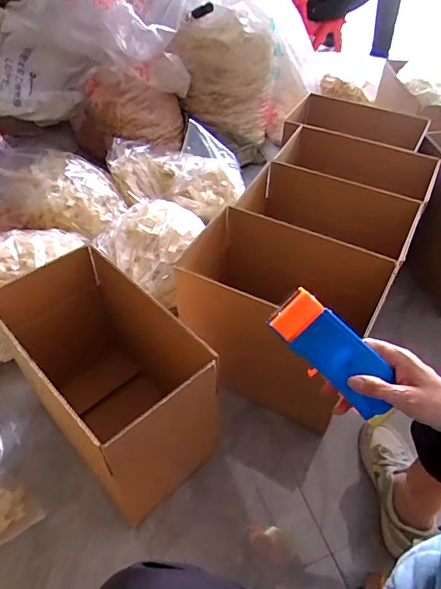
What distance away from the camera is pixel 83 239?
1.106 m

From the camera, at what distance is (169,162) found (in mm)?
1292

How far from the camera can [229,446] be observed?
87.4 cm

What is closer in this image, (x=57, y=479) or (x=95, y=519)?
(x=95, y=519)

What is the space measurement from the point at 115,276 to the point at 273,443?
0.470 metres

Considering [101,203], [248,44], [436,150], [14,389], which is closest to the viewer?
[14,389]

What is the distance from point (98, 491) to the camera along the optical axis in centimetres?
78.4

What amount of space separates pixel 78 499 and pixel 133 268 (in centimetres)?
50.1

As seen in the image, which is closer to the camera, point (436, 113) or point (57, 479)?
point (57, 479)

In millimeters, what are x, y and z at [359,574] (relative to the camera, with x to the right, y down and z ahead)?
(238, 477, 727)

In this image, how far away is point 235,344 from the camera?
92.6cm

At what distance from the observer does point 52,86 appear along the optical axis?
1715mm

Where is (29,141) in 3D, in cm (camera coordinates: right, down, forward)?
(-73.7, -58.8, 164.2)

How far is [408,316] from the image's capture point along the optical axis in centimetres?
111.2

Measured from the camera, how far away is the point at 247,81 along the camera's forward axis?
1.510m

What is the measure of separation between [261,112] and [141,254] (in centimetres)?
88.5

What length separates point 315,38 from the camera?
170.8cm

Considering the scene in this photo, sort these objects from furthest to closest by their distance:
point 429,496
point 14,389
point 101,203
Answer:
point 101,203
point 14,389
point 429,496

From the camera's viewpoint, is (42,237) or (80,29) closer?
(42,237)

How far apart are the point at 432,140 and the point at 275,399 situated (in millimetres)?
757

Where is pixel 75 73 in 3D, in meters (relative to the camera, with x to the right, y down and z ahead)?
(-0.562, -0.852, 1.648)

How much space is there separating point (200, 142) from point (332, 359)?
3.129 ft

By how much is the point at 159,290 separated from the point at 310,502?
0.555 m
